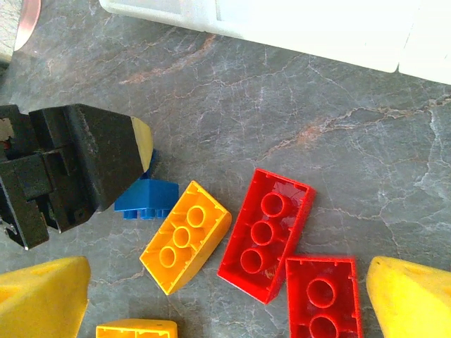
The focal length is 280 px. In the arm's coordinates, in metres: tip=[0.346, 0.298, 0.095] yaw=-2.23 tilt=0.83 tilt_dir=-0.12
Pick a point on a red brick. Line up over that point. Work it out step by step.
Red brick: pixel (267, 233)
Going straight down, the gripper lands at: (280, 257)
Gap right in the picture ≈ -0.010 m
Gap up in the picture ≈ 0.013 m
Picture right, in the arm's axes = (cos(yaw), sin(yaw)) = (cos(-2.23), sin(-2.23)) = (-0.612, -0.790)
Picture up, in the arm's axes = (-sin(yaw), cos(yaw)) = (0.790, -0.612)
Move = gap right · picture right + gap up · picture up = -0.010 · (-0.612, -0.790) + 0.013 · (0.790, -0.612) = (0.016, 0.000) m
Target = tip + move = (0.346, 0.298) + (0.016, 0.000) = (0.362, 0.298) m
Length of the move = √(0.016² + 0.000²) = 0.016 m
Lined up to begin with (within 0.02 m)? 0.016 < 0.02, so yes
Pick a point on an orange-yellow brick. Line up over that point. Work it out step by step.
Orange-yellow brick: pixel (184, 236)
Going straight down, the gripper lands at: (280, 257)
Gap right in the picture ≈ -0.064 m
Gap up in the picture ≈ 0.011 m
Picture right, in the arm's axes = (cos(yaw), sin(yaw)) = (cos(-2.23), sin(-2.23)) = (-0.612, -0.790)
Picture up, in the arm's axes = (-sin(yaw), cos(yaw)) = (0.790, -0.612)
Move = gap right · picture right + gap up · picture up = -0.064 · (-0.612, -0.790) + 0.011 · (0.790, -0.612) = (0.048, 0.044) m
Target = tip + move = (0.346, 0.298) + (0.048, 0.044) = (0.394, 0.342) m
Length of the move = √(0.048² + 0.044²) = 0.065 m
Lined up to begin with (within 0.02 m)? 0.065 ≥ 0.02, so no
